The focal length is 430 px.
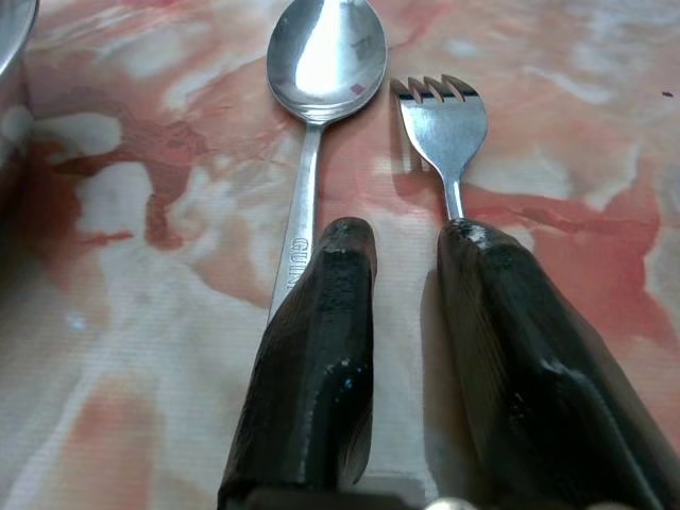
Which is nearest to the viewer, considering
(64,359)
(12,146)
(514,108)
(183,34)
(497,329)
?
(497,329)

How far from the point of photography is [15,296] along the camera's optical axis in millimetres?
103

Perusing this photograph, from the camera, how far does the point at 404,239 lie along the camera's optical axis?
108 mm

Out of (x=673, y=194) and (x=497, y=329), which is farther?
(x=673, y=194)

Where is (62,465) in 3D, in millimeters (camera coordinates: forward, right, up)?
(81, -53, -41)

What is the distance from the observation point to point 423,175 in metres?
0.121

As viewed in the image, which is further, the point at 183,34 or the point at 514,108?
the point at 183,34

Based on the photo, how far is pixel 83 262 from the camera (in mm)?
109

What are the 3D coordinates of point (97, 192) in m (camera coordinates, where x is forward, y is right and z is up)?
(0.123, -0.070, 0.016)

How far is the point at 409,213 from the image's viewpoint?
11.2 centimetres

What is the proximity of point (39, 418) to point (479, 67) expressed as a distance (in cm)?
16.2

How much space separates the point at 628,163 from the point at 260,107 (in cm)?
11.3

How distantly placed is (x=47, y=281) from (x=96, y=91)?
8.2 centimetres

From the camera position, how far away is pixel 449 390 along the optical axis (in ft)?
0.284

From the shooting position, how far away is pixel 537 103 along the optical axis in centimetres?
13.9

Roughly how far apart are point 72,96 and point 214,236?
9.0 cm

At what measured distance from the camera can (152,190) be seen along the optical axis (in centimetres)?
12.3
